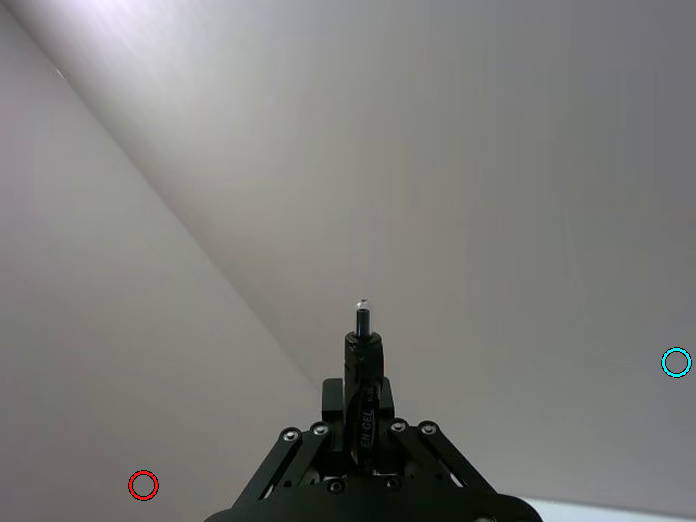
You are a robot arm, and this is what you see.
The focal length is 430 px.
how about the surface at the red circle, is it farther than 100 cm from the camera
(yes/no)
no
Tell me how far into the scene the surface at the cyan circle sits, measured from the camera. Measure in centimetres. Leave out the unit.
32.6
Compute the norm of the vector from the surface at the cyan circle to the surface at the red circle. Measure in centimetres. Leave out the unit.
74.3
